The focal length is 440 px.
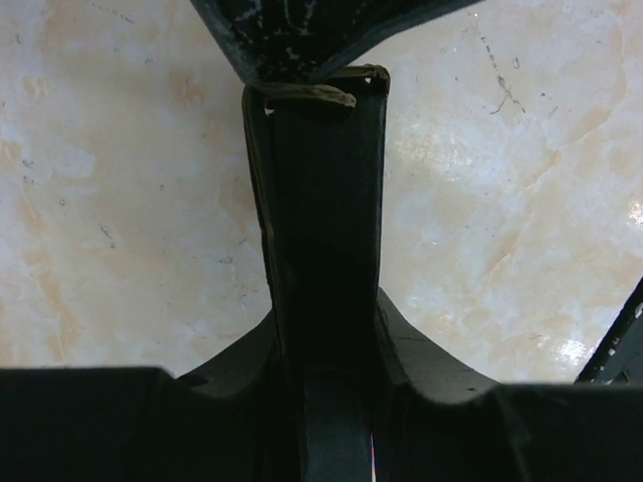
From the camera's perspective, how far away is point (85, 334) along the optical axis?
0.684 ft

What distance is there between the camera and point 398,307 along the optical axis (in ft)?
0.64

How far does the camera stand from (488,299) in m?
0.19

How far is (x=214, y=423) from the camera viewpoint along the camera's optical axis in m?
0.05

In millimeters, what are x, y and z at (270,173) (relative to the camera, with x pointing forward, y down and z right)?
(93, -14, -11)

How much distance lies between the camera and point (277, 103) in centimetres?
8.6

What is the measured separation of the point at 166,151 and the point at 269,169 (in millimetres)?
98

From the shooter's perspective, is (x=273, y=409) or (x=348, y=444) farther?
(x=348, y=444)

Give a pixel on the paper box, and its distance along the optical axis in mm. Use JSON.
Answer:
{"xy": [319, 222], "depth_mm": 98}

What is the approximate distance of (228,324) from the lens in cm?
20.3

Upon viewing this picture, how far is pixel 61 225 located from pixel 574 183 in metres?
0.21

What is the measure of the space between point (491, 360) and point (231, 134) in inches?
6.21

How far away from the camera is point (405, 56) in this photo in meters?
0.16

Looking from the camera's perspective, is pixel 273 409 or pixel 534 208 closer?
pixel 273 409

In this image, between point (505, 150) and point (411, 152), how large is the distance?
0.04 m

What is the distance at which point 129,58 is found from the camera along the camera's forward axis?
0.16 metres

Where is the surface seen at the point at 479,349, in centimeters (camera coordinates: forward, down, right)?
(20.3, 5.2, 7.5)

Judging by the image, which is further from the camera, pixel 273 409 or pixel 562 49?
pixel 562 49
